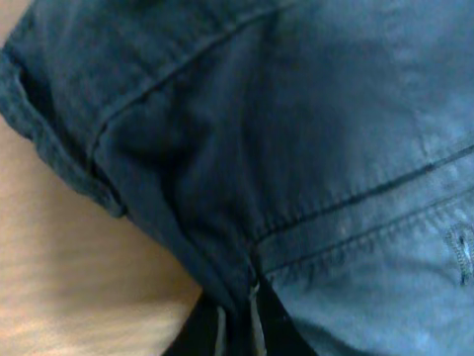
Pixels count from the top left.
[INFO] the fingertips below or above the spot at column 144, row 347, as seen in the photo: above
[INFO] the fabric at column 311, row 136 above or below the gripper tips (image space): above
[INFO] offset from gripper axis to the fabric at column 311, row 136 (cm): right 2.8 and up 3.4
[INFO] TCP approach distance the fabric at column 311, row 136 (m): 0.042
